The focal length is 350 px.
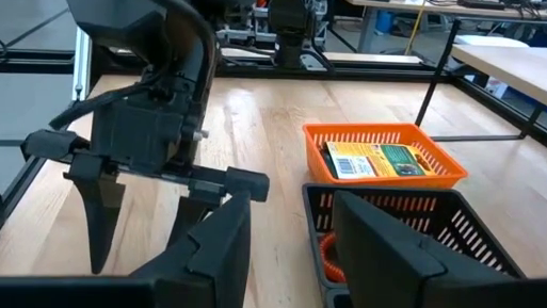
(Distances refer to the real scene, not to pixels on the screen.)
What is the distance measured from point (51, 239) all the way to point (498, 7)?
295.9 cm

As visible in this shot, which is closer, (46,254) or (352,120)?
(46,254)

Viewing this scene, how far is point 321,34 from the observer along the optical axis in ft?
7.391

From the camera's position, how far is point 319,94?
651 millimetres

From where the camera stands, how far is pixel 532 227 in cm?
39.6

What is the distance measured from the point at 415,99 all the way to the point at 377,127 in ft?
0.913

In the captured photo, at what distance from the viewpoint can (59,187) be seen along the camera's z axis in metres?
0.366

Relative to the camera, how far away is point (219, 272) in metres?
0.061

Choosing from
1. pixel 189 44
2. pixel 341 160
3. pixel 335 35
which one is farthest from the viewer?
pixel 335 35

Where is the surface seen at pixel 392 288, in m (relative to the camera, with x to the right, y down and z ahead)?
(0.024, 0.027, 0.070)

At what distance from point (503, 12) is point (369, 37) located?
2.920 ft

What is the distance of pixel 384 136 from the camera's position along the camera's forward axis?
0.450 meters

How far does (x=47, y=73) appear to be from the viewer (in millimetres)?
603

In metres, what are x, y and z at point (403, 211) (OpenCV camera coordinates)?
(0.128, 0.057, 0.346)

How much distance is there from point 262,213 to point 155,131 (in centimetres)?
18.7

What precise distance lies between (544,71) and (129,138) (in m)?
0.437

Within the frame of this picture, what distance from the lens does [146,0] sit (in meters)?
0.182

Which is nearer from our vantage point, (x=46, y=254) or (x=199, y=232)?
(x=199, y=232)

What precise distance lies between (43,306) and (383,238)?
0.062m

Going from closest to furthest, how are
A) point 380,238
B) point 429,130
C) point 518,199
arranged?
point 380,238, point 518,199, point 429,130

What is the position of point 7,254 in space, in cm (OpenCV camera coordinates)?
(-23.3, 8.8, 29.0)

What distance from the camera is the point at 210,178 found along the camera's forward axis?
254mm

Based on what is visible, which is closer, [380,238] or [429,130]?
[380,238]
